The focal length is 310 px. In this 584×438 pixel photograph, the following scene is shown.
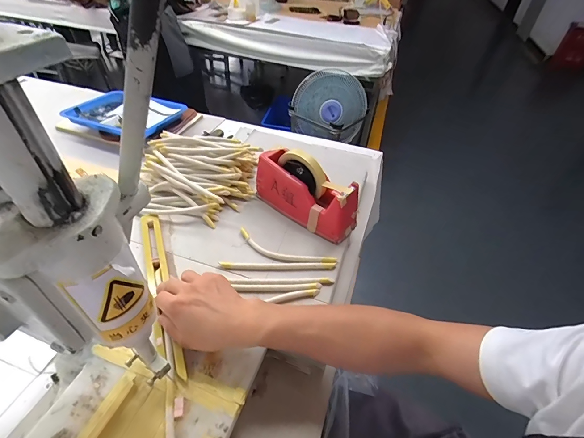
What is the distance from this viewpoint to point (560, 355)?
0.879 ft

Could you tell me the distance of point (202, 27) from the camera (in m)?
1.732

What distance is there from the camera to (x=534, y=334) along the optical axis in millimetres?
302

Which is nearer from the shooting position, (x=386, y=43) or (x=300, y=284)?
(x=300, y=284)

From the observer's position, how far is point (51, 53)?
156mm

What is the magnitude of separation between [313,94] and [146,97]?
1.544 m

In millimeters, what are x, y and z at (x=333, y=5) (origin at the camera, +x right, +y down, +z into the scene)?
(270, -1385, 2029)

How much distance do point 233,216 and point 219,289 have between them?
0.216m

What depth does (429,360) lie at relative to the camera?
1.188 ft

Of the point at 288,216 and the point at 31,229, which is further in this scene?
the point at 288,216

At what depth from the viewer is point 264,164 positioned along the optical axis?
572 millimetres

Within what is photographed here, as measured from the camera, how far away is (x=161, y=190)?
612mm

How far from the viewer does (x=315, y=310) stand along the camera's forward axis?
1.302 ft

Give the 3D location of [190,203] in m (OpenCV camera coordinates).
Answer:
(-0.188, -0.029, 0.576)

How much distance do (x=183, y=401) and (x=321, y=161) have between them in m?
0.584

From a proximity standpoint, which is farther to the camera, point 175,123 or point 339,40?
point 339,40

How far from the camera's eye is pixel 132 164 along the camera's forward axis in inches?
10.73

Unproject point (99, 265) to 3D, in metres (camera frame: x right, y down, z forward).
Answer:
(-0.130, 0.032, 0.210)

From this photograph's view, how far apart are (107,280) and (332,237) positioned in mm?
380

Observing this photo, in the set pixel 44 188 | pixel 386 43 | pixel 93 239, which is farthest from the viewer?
pixel 386 43

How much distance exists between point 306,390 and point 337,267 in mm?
185

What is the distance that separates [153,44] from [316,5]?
88.75 inches

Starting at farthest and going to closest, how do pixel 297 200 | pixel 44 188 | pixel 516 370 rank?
pixel 297 200
pixel 516 370
pixel 44 188
